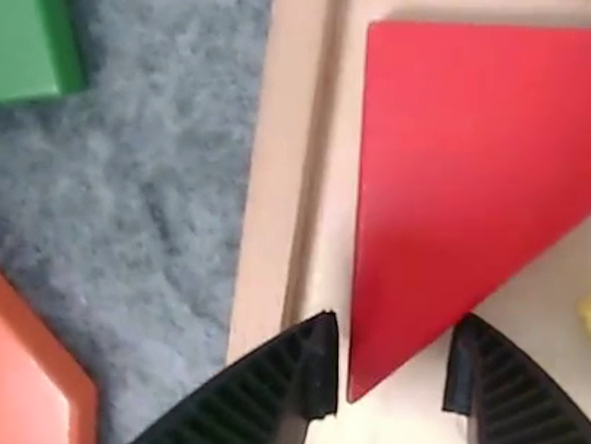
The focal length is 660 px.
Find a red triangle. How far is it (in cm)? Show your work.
Location: (505, 132)
Opposite edges: (414, 22), (574, 224)
Apparent span = √((574 − 414)² + (224 − 22)²) = 258 px
Real span ≈ 4.3 cm
Depth = focal length × real span / apparent span = 660 × 4.3 / 258 = 11.0 cm
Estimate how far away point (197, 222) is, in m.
0.129
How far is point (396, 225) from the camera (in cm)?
11.6
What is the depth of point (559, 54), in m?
0.107
